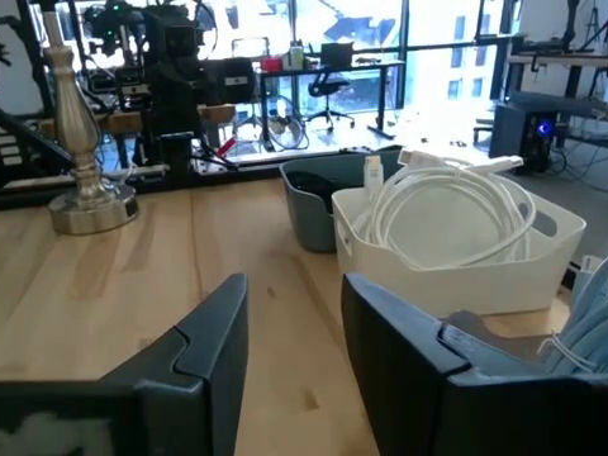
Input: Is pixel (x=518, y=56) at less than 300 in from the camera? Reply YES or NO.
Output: YES
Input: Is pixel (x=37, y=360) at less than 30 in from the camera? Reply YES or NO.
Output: YES
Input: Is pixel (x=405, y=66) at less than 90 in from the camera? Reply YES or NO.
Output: NO
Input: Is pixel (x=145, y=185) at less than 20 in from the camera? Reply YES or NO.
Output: NO
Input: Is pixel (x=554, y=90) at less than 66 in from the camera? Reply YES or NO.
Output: NO
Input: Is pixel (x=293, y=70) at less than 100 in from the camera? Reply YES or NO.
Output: NO
